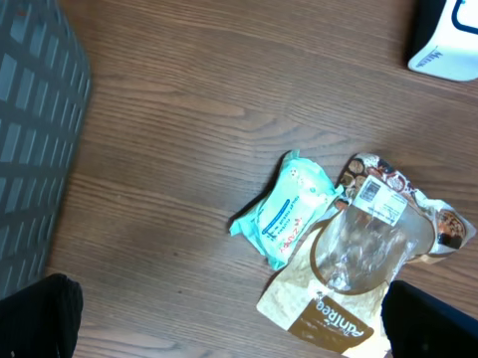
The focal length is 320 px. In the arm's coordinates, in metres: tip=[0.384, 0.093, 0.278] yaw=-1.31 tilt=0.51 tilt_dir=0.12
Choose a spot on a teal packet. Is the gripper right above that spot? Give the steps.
Teal packet: pixel (273, 225)
Going straight down, the gripper lands at: (209, 220)
Offset right in the picture ≈ 0.069 m
Offset up in the picture ≈ -0.002 m
Picture right, in the arm's axes = (cos(yaw), sin(yaw)) = (cos(-1.31), sin(-1.31)) = (0.258, -0.966)
Picture up, in the arm's axes = (-sin(yaw), cos(yaw)) = (0.966, 0.258)
Move = offset right × picture right + offset up × picture up = 0.069 × (0.258, -0.966) + (-0.002) × (0.966, 0.258) = (0.016, -0.067) m
New position = tip + move = (0.384, 0.093) + (0.016, -0.067) = (0.400, 0.026) m
Distance to move = √(0.016² + (-0.067)²) = 0.069 m
Lined up (within 0.02 m)? 0.069 ≥ 0.02, so no
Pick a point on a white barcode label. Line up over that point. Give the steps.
White barcode label: pixel (379, 200)
Going straight down, the gripper lands at: (209, 220)
Offset right in the picture ≈ 0.189 m
Offset up in the picture ≈ 0.026 m
Picture right, in the arm's axes = (cos(yaw), sin(yaw)) = (cos(-1.31), sin(-1.31)) = (0.258, -0.966)
Picture up, in the arm's axes = (-sin(yaw), cos(yaw)) = (0.966, 0.258)
Move = offset right × picture right + offset up × picture up = 0.189 × (0.258, -0.966) + 0.026 × (0.966, 0.258) = (0.074, -0.176) m
New position = tip + move = (0.384, 0.093) + (0.074, -0.176) = (0.458, -0.083) m
Distance to move = √(0.074² + (-0.176)²) = 0.191 m
Lined up before moving (within 0.02 m)? 0.191 ≥ 0.02, so no
